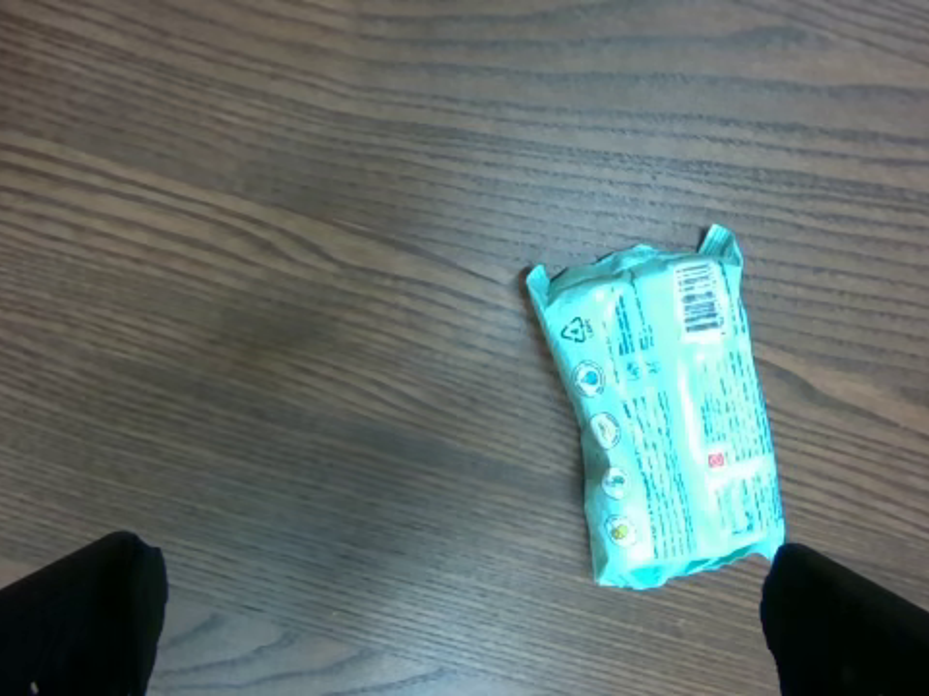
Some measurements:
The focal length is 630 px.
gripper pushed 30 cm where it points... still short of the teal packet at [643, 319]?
Nope
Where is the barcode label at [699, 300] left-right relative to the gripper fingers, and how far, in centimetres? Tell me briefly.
About 8.7 cm right, I think.
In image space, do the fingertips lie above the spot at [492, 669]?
Yep.
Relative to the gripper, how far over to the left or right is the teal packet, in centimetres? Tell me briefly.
Around 6.6 cm right.
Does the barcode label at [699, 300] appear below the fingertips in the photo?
Nope.
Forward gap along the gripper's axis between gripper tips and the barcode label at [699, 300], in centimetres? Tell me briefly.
Still 13.9 cm.
